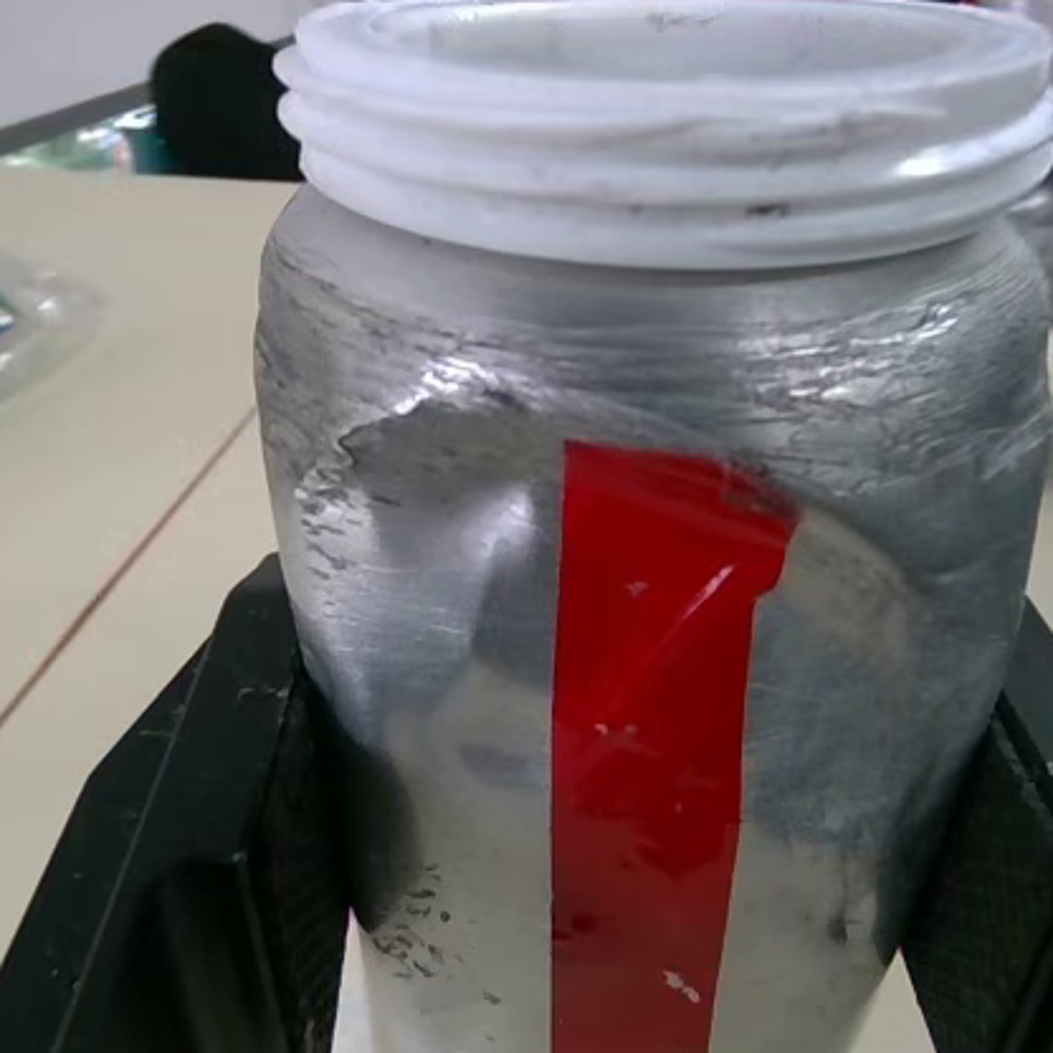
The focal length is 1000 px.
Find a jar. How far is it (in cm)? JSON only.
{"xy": [656, 421], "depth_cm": 5.4}
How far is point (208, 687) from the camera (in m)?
0.068
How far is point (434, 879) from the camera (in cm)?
6.8
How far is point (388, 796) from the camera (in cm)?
6.6
